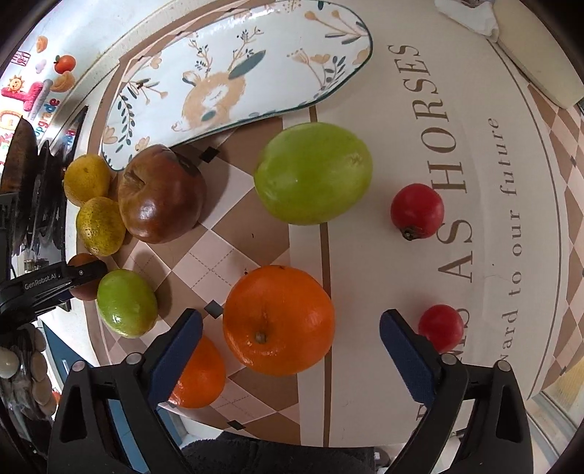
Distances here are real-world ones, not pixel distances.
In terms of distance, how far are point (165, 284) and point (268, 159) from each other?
142 millimetres

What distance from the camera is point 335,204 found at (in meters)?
0.103

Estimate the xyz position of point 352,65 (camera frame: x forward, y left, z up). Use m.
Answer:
(0.110, -0.041, 0.122)

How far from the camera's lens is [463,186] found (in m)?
0.116

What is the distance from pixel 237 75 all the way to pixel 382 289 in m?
0.202

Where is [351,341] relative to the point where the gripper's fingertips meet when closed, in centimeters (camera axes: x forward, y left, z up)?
(0.8, -3.9, -2.6)

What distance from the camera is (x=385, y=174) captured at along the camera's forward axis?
13.0 centimetres

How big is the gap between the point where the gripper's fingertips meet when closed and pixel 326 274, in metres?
0.032

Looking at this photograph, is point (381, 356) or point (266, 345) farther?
point (381, 356)

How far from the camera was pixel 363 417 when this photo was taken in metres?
0.134

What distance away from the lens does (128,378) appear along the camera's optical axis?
52 millimetres

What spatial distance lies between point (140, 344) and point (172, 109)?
24.3cm

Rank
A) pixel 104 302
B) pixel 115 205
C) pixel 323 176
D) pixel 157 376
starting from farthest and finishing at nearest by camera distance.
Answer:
1. pixel 115 205
2. pixel 104 302
3. pixel 323 176
4. pixel 157 376

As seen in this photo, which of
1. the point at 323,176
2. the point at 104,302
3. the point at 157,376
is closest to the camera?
the point at 157,376

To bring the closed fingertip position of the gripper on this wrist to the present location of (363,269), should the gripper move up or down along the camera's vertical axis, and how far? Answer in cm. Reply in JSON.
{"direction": "up", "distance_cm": 2.3}

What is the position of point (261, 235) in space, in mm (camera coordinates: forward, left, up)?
(151, 20, 8)

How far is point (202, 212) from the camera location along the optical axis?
0.162m

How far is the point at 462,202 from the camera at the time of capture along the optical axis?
11.7 centimetres

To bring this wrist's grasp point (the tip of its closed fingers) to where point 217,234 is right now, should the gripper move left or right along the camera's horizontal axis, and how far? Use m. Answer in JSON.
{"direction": "left", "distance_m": 0.055}

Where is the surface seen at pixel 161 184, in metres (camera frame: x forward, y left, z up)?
(0.113, 0.075, 0.037)

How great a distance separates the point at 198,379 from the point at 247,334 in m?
0.062

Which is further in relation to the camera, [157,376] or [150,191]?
[150,191]

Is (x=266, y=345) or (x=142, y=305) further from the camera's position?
(x=142, y=305)

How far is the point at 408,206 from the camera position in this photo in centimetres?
10.8

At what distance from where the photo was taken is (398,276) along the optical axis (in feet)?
0.426

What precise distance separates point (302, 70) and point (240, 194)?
0.110m

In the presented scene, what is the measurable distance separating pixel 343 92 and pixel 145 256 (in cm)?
21.9
